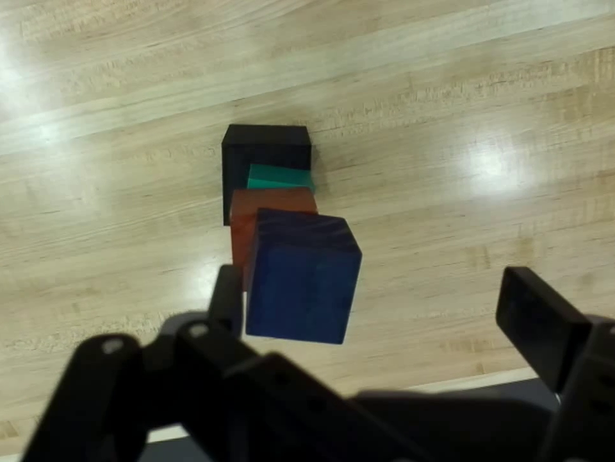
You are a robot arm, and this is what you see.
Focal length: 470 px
The camera is separated from the purple block at pixel [304, 291] by 21 centimeters.
Measured from the camera, the point at [351, 56] is 38 centimeters away.
Comparing how far the point at [296, 113] and the point at [458, 269] are from the camera, the farther is the point at [458, 269].
The z-distance from the camera to the point at [383, 310] is 48 centimeters.
